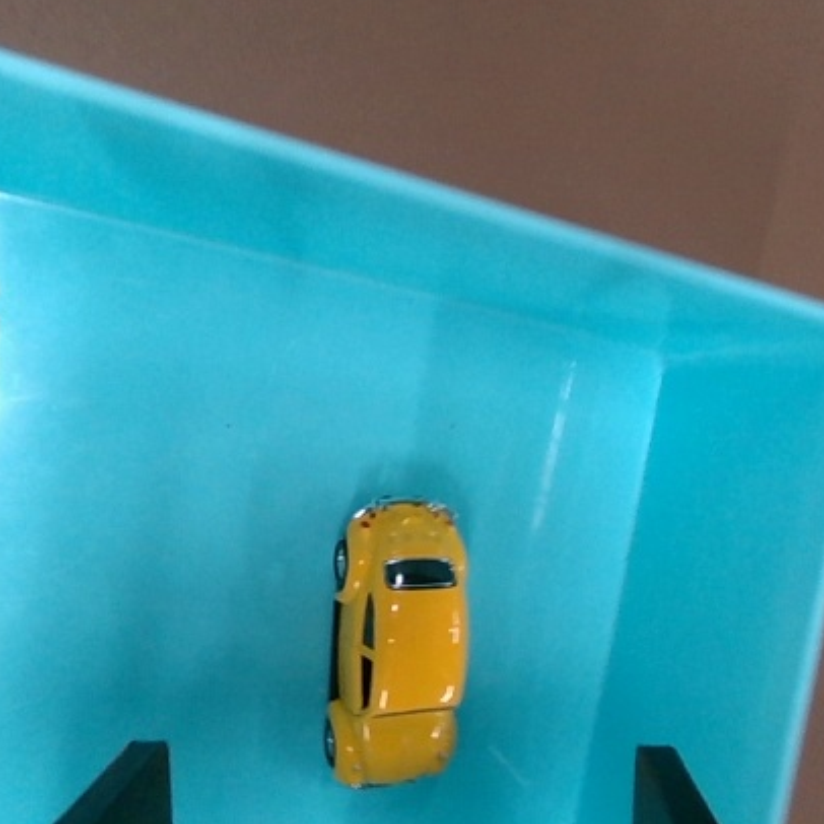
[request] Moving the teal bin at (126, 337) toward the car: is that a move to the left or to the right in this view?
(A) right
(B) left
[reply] A
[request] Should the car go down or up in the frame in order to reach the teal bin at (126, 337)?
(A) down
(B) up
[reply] B
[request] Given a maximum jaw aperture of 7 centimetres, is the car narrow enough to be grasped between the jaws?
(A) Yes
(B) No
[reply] A
